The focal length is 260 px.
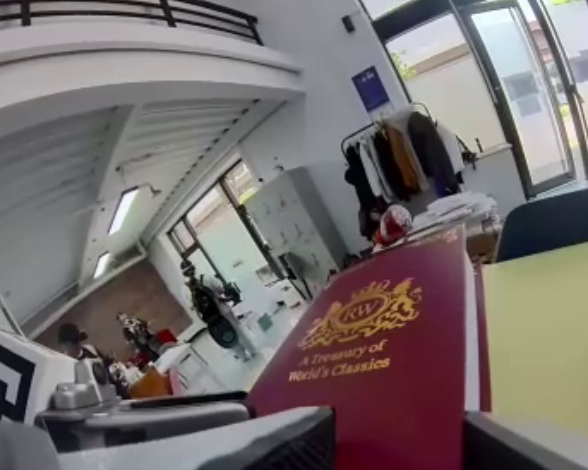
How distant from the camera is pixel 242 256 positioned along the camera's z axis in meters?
5.20

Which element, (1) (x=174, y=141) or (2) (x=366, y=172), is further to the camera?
(1) (x=174, y=141)

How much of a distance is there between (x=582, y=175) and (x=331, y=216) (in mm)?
3297

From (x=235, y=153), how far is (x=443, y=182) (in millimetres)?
3153

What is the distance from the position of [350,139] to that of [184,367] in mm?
3819

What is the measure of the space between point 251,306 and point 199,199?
2248 millimetres

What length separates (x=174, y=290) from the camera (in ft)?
20.81

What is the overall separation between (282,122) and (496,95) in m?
2.64

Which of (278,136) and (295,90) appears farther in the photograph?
(278,136)

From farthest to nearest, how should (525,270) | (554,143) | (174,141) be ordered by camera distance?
(174,141), (554,143), (525,270)

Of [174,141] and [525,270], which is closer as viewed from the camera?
[525,270]

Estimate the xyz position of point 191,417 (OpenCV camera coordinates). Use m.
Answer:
(-0.069, 0.102, 0.138)

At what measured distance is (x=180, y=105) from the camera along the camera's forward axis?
107.95 inches

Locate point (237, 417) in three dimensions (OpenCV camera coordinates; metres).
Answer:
(-0.043, 0.109, 0.145)

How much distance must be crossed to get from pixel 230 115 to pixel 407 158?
2.42 meters

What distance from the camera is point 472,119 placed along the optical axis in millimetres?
2471

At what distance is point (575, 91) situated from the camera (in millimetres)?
1654

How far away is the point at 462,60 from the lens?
2.35 metres

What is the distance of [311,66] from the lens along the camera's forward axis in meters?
3.07

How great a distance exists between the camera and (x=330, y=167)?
3379 mm

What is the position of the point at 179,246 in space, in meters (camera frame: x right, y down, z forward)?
(-2.567, 0.189, 6.096)

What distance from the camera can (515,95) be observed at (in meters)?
2.12

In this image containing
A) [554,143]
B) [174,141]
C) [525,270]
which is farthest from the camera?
[174,141]
